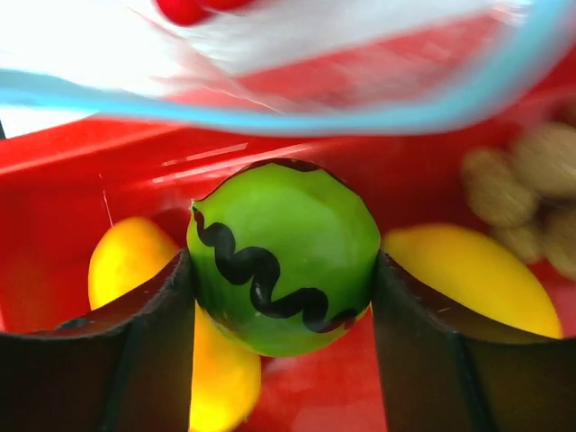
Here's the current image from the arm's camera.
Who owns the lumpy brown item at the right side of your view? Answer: I can't tell who owns it from a photo.
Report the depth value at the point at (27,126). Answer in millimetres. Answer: roughly 224 mm
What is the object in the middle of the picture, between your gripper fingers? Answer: It is a round green object with a dark wavy stripe, resembling a small toy watermelon.
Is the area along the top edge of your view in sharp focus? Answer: No, it's blurry.
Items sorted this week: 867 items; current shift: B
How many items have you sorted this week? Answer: 867 items
